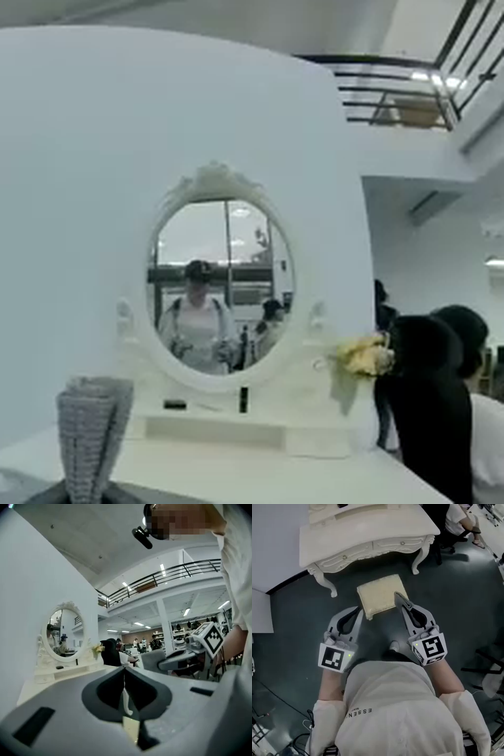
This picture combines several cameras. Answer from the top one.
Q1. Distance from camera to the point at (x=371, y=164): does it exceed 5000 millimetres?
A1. No.

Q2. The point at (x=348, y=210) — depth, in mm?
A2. 1138

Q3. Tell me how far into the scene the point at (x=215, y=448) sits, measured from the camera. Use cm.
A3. 79.9

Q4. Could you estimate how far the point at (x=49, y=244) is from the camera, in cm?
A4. 103.2

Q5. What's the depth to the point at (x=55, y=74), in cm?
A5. 125.8

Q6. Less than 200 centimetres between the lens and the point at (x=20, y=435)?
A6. Yes.

